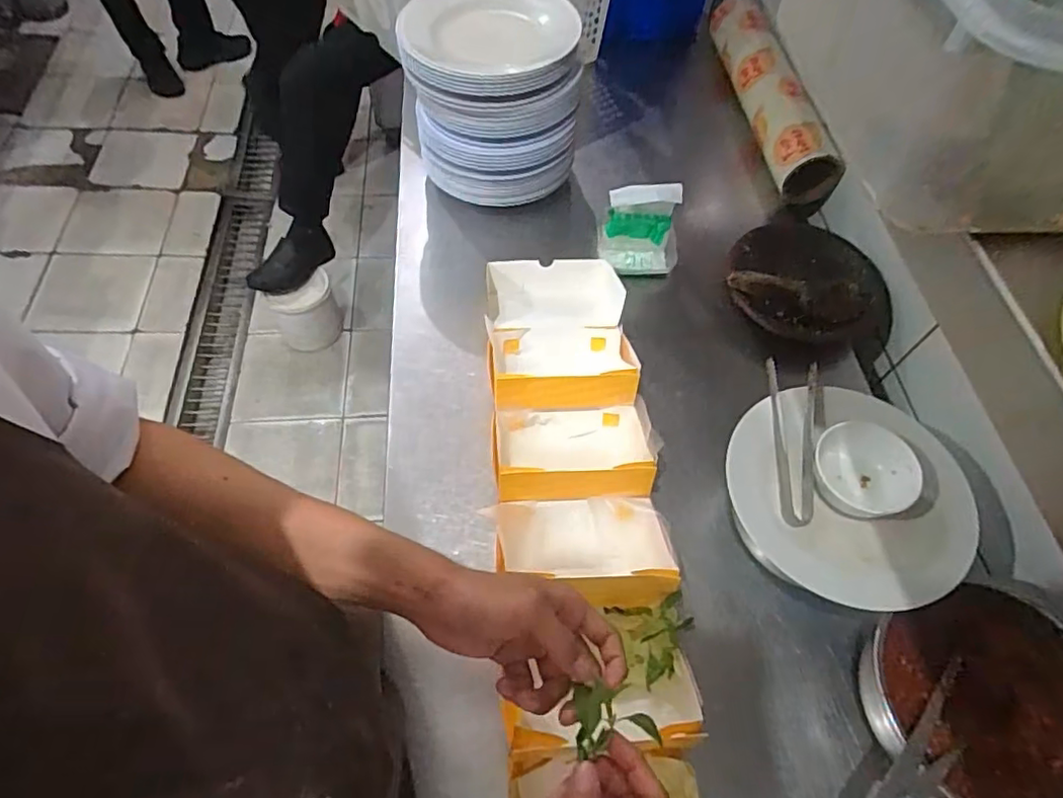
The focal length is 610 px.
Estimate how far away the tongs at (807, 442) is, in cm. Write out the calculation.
Edges: (773, 358), (790, 526)
Physical span ≈ 16.5 cm
Span in pixels = √((790 − 773)² + (526 − 358)²) = 169 px
Distance from the camera = focal length × physical span ÷ span in pixels = 610 × 16.5 ÷ 169 = 59.6 cm
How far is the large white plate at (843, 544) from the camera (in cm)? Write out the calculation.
Edges: (728, 498), (974, 498)
Physical span ≈ 23.1 cm
Span in pixels = 974 − 728 = 246 px
Distance from the camera = focal length × physical span ÷ span in pixels = 610 × 23.1 ÷ 246 = 57.3 cm
